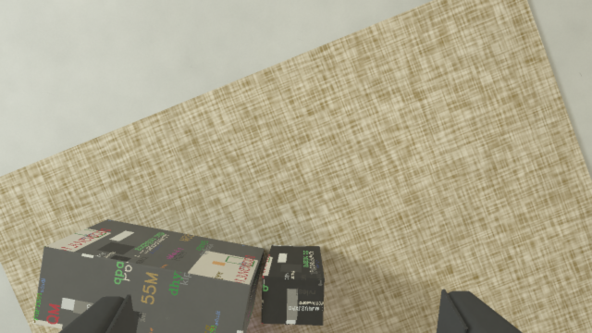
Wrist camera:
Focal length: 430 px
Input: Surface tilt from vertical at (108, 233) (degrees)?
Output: 0 deg.
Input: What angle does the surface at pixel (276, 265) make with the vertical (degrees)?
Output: 0 deg.
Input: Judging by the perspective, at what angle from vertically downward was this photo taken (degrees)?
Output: 4 deg.
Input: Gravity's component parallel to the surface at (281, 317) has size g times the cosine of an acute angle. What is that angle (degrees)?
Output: 90 deg.
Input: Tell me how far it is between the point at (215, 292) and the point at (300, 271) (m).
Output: 0.05 meters.
